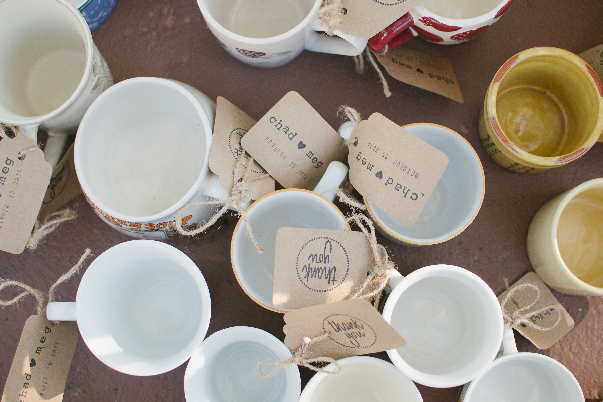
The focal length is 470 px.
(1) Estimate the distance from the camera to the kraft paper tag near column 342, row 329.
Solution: 29.5 centimetres
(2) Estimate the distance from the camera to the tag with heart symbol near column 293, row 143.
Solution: 33.8 centimetres
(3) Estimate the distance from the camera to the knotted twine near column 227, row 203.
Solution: 32.0 centimetres
